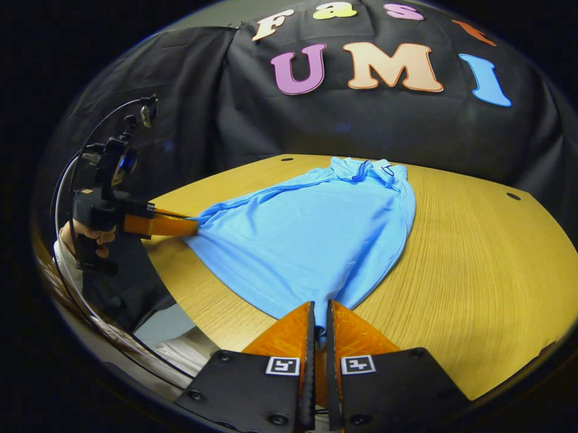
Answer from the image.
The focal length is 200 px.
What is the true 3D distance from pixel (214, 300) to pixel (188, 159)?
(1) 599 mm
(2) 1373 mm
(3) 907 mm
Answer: 3
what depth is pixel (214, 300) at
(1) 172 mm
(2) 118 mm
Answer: 1
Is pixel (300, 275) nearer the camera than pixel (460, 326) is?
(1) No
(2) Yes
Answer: 1
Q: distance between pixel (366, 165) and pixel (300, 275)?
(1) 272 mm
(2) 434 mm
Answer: 2
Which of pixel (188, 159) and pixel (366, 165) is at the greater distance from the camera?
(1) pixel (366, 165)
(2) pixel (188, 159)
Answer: 2
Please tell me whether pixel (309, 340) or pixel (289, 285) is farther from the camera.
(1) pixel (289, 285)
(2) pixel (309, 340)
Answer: 1
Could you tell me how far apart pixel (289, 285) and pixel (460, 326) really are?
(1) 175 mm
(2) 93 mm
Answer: 1
